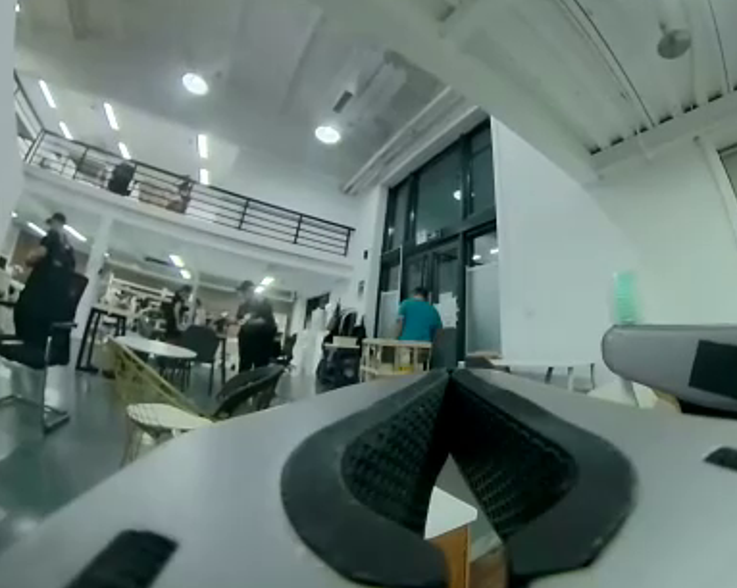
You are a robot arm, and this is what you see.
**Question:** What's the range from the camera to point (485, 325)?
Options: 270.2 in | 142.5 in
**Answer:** 142.5 in

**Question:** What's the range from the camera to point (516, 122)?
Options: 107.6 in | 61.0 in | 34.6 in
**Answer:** 61.0 in

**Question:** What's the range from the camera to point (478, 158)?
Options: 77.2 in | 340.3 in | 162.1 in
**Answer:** 162.1 in

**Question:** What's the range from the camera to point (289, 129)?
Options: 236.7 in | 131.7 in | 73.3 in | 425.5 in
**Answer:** 236.7 in

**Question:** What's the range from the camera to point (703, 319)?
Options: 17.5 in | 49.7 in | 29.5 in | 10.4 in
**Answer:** 49.7 in

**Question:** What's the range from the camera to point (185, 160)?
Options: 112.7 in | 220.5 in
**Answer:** 220.5 in

